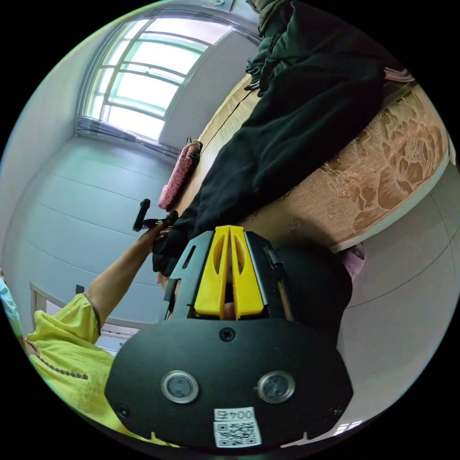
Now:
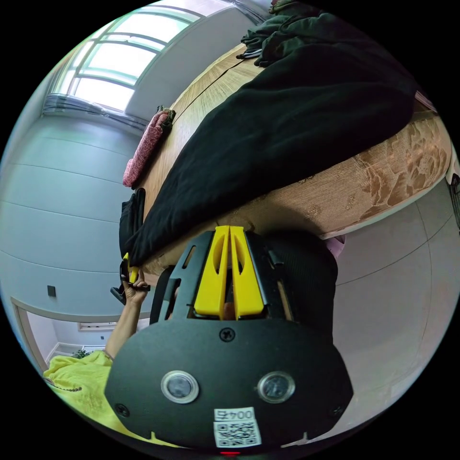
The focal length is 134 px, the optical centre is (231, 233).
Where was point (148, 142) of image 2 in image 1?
[180, 171]
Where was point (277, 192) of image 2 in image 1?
[266, 207]
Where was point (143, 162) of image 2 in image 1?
[177, 188]
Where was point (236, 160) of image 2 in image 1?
[234, 186]
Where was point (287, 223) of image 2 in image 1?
[279, 232]
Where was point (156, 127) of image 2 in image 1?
[186, 158]
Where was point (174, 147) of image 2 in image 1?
[201, 176]
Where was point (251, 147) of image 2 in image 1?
[243, 175]
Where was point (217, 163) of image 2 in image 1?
[223, 189]
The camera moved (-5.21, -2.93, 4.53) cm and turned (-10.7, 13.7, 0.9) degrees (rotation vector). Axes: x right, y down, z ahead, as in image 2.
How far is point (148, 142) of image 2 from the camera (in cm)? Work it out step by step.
Same point in image 1: (180, 171)
Lens distortion: too large to triangulate
Depth ~ 56.8 cm
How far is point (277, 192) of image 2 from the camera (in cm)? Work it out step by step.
Same point in image 1: (266, 207)
Lens distortion: small
Corrected for the turn = (266, 207) rotated by (10.7, -13.7, -0.9) degrees = (233, 181)
Shift in x = 233 - 277 = -44 px
Pixels from centre = 233 - 231 = 2 px
Depth = (focal length * move right - pixels from centre * move ahead) / shift = (134 * (-5.21) - 2 * 4.53) / (-44) = (-698.14 - 9.06) / (-44) = -707.2 / (-44) = 16.1 cm
